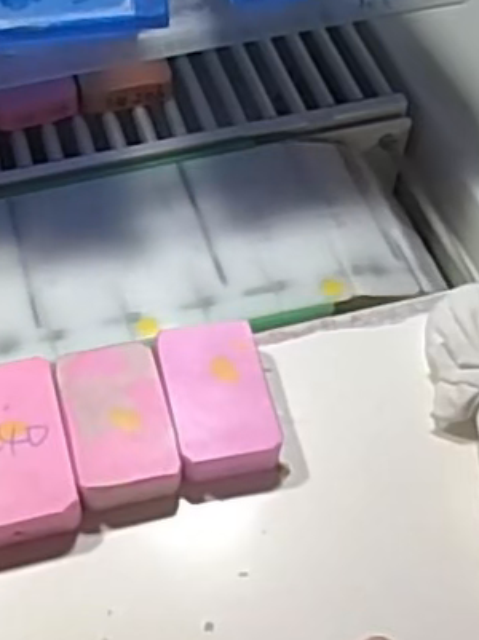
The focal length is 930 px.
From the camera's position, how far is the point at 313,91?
22.53 inches

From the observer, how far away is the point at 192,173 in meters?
0.52

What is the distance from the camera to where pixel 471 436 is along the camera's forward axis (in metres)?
0.44

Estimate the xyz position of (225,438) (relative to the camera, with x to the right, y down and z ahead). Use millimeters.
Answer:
(-6, 52, 411)

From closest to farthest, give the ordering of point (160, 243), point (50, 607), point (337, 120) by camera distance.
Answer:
point (50, 607)
point (160, 243)
point (337, 120)

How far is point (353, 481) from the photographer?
0.43 m

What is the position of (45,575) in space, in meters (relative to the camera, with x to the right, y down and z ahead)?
(-0.083, 0.109, 0.395)

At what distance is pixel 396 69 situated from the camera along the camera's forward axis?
23.11 inches

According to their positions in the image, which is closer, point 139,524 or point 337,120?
point 139,524

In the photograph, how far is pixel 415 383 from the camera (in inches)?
18.20

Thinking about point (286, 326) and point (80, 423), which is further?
point (286, 326)

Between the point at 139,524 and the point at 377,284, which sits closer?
the point at 139,524

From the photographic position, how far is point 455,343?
1.482 ft

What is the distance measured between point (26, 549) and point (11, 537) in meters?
0.02

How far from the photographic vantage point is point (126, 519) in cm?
41.0

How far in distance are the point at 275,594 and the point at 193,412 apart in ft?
0.28

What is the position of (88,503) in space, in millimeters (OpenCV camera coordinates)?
(-66, 80, 403)

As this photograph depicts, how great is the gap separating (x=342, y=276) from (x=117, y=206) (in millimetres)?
126

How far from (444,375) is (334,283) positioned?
0.07 metres

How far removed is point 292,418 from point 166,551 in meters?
0.09

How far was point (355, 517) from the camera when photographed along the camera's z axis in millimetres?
418

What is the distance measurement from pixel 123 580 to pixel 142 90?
0.29 m

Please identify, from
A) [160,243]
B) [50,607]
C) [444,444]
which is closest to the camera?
[50,607]
